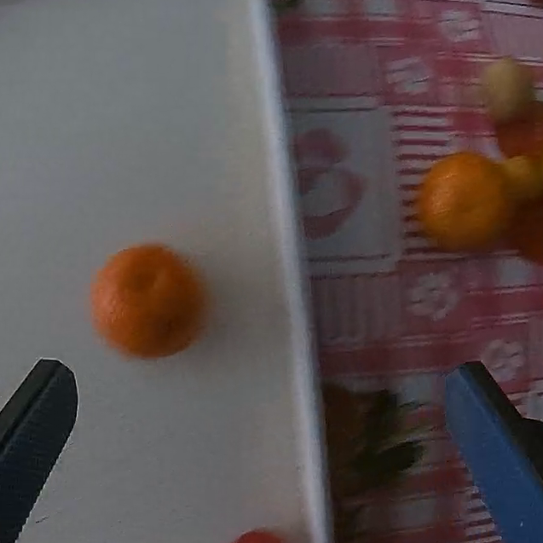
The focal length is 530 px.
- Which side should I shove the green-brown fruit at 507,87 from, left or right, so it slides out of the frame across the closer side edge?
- left
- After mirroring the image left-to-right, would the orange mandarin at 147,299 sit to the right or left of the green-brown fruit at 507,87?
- right
